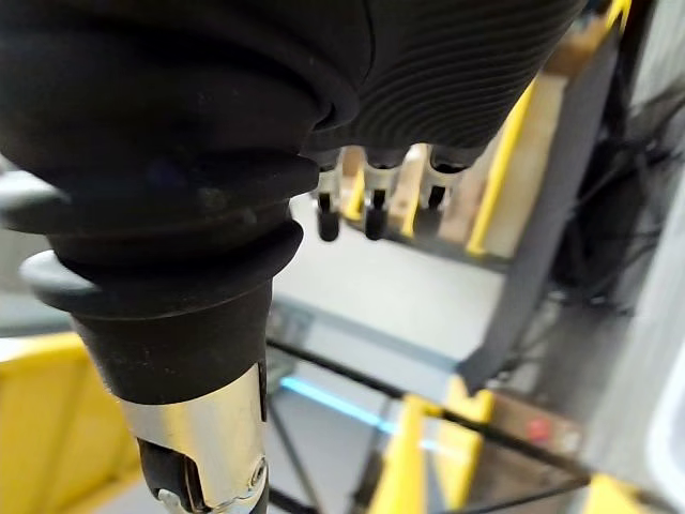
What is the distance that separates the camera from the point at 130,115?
4.3cm

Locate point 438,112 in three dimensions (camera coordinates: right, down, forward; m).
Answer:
(0.026, -0.040, 0.083)

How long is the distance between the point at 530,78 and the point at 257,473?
0.126m

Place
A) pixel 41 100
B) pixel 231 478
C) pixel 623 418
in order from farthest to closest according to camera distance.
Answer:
1. pixel 623 418
2. pixel 231 478
3. pixel 41 100

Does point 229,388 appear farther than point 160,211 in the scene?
Yes

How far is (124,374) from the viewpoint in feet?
0.219

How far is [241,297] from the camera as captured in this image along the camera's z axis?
0.212 feet

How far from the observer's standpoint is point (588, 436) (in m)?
0.987

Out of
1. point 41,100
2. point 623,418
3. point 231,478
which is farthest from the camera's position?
point 623,418

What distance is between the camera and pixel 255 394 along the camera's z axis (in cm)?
8.5

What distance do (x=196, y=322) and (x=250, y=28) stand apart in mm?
50

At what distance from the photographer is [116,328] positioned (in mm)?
60

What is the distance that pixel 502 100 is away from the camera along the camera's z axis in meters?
0.078

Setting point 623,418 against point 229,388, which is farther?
point 623,418

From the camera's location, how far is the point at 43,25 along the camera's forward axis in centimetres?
3.8

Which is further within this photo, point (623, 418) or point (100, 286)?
point (623, 418)

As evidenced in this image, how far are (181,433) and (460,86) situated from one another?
0.333 ft

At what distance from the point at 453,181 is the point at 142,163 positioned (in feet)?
0.372

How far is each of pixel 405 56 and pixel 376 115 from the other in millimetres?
19

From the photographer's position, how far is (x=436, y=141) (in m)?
0.095

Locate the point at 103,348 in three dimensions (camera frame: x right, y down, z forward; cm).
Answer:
(-4.5, 1.5, 6.4)

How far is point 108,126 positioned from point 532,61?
0.077 m

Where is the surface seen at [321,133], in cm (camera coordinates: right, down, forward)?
(-0.4, -3.8, 8.9)
